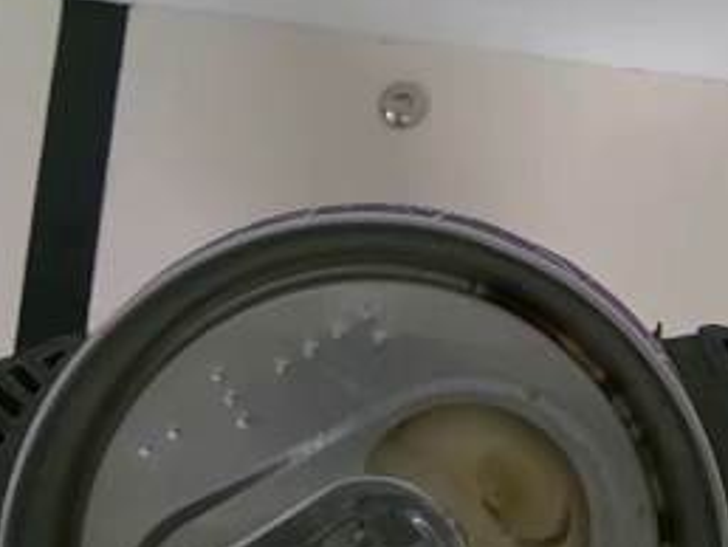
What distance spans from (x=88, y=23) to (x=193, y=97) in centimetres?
3.6

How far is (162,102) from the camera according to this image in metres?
0.319

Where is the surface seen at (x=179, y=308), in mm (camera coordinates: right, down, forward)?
(-14, 3, 88)

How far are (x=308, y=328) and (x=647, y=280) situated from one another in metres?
0.242

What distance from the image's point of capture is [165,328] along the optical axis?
0.088 metres

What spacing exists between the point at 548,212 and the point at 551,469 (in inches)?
9.39

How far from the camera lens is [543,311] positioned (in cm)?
8.5

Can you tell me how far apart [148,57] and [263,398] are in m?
0.250

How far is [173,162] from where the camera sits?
0.316m

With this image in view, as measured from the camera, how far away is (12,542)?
3.28 inches

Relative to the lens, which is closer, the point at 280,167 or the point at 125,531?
the point at 125,531

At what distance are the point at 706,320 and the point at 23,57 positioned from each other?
206 mm

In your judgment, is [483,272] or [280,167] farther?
[280,167]

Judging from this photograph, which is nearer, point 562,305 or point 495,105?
point 562,305

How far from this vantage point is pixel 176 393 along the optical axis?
87mm

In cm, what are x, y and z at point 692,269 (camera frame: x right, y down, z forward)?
(9.5, -0.1, 31.5)

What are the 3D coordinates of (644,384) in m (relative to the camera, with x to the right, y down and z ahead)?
(0.021, 0.009, 0.083)

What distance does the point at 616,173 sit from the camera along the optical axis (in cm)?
31.8

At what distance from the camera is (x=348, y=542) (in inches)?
3.18

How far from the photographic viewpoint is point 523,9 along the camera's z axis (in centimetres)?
29.3

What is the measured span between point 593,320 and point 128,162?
0.248 metres
